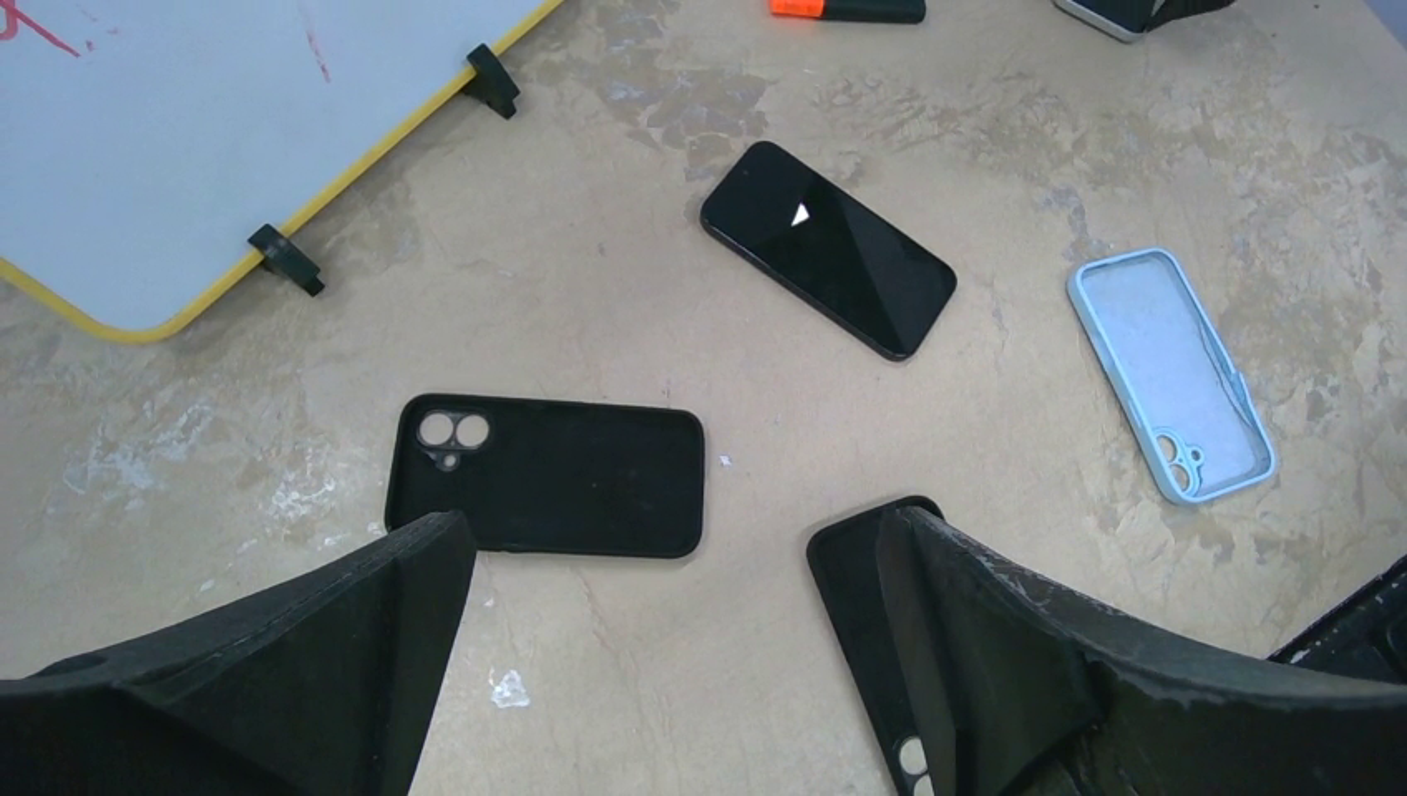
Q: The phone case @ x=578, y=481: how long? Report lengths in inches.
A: approx. 6.0 in
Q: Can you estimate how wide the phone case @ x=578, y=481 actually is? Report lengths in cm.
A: approx. 7.5 cm
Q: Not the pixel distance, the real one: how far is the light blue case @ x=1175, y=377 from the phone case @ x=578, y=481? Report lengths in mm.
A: approx. 355 mm
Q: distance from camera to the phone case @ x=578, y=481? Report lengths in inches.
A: approx. 14.0 in
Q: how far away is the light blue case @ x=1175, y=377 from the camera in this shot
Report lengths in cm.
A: approx. 42.3 cm
